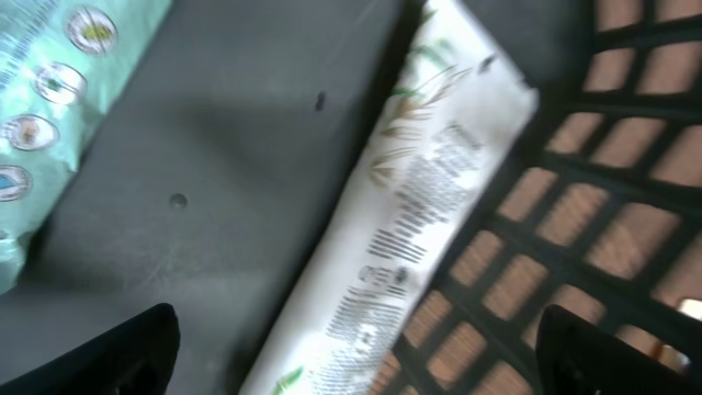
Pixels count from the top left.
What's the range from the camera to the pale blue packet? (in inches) around 4.4 inches
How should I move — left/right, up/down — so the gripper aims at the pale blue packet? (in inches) left by 3.4 inches and up by 2.7 inches
